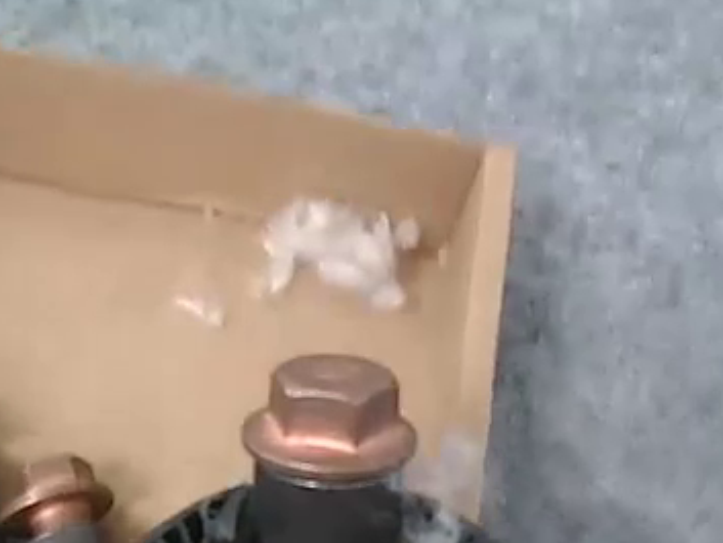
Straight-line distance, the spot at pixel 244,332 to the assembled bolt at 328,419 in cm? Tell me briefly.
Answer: Just about 10.4 cm.
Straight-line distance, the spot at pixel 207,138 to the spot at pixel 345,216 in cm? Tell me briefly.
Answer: Just about 3.5 cm.
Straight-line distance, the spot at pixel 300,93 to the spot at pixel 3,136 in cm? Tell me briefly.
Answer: Just about 7.4 cm.
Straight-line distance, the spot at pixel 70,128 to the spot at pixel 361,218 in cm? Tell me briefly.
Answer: Just about 7.0 cm.
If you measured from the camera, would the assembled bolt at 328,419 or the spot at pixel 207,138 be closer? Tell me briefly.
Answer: Should be the assembled bolt at 328,419.
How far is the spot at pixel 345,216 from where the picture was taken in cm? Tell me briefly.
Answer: 21.5 cm.
